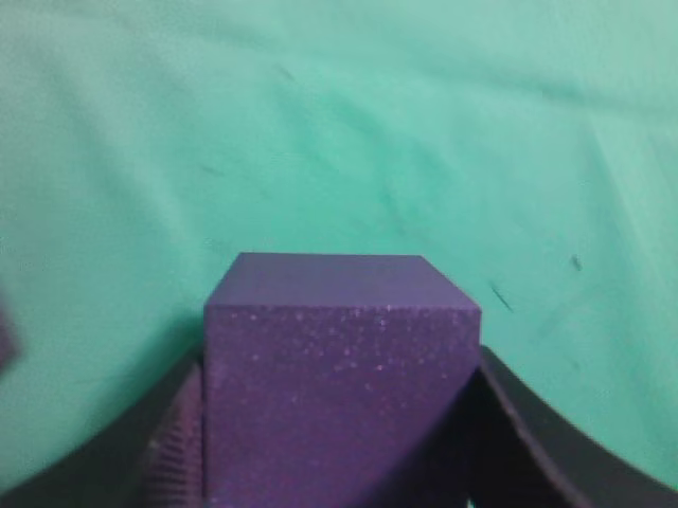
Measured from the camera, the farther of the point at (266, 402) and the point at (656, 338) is the point at (656, 338).
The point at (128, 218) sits 20.5 centimetres from the camera.
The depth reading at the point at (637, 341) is 22.7 centimetres.
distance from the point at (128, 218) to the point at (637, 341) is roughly 21.9 centimetres
